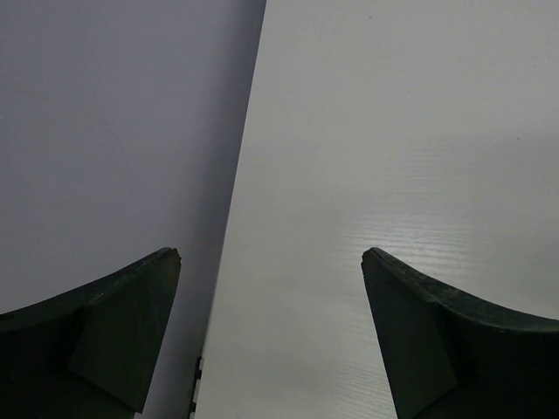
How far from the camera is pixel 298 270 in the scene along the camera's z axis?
29.3 centimetres

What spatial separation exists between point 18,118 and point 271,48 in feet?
0.803

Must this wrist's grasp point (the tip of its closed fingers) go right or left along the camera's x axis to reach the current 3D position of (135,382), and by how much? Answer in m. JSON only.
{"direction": "left", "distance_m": 0.040}

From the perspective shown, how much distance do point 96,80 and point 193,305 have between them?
0.213m

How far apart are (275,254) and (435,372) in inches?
8.90

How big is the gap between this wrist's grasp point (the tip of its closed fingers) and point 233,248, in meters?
0.179

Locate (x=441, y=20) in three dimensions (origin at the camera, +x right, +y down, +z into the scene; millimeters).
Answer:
(137, -167, 291)

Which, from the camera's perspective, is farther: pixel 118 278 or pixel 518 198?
pixel 518 198

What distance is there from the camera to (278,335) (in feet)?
0.942

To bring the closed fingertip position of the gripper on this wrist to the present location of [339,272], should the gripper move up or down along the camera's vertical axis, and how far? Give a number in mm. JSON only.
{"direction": "down", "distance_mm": 31}

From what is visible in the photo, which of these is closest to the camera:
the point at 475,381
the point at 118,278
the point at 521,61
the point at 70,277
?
the point at 475,381

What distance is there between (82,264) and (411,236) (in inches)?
9.56

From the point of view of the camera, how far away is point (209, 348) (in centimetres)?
31.1

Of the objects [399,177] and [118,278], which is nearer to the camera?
[118,278]

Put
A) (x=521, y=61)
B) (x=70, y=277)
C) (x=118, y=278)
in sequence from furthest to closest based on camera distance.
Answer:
(x=521, y=61)
(x=70, y=277)
(x=118, y=278)

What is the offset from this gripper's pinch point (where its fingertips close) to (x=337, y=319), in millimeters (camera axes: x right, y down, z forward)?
(50, 67, 121)

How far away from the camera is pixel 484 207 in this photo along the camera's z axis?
0.806ft

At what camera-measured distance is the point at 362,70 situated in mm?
310

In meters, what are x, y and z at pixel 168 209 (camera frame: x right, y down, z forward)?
(-0.104, -0.004, 0.311)

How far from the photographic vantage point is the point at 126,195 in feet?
0.885

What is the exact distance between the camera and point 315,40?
0.338 metres

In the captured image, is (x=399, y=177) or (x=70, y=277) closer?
(x=70, y=277)

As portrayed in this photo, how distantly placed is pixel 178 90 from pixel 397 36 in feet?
0.670

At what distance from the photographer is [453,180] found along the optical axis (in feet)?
0.847

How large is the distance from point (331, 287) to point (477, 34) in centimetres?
23.8

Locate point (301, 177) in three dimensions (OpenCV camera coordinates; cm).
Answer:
(1.8, -3.3, 31.1)

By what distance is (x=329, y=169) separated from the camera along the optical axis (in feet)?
0.988
